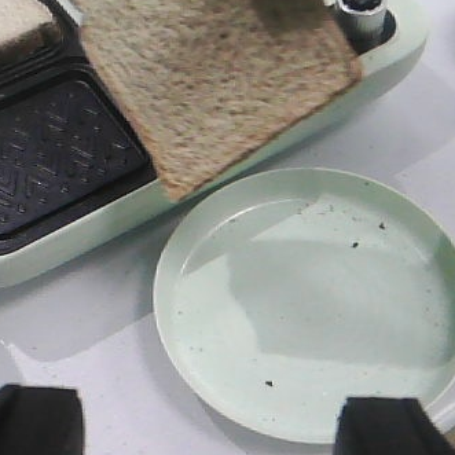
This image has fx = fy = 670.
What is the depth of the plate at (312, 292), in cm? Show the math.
Real size ≈ 18.5 cm
Edge pixels: (170, 357), (452, 245)
Size in the image = √((452 − 170)² + (357 − 245)²) = 303 px
Depth = focal length × real size ÷ size in the image = 670 × 18.5 ÷ 303 = 40.9 cm
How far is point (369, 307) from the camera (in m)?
0.408
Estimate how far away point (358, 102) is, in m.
0.449
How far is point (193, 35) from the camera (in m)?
0.314
